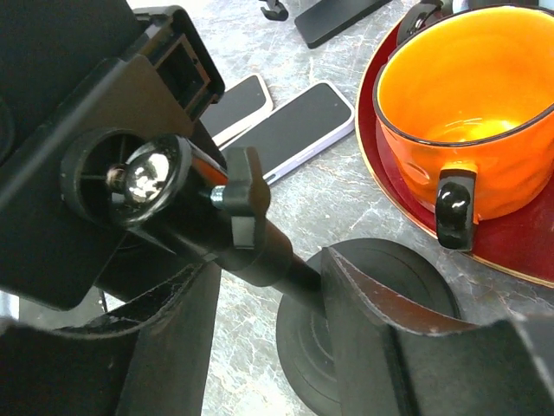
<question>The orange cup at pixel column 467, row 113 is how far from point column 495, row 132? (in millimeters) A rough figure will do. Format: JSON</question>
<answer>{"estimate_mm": 21}</answer>
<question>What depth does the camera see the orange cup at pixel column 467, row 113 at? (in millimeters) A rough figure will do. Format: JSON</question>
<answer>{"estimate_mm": 223}</answer>
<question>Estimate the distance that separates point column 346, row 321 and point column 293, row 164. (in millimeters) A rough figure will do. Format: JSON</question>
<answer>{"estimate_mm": 215}</answer>
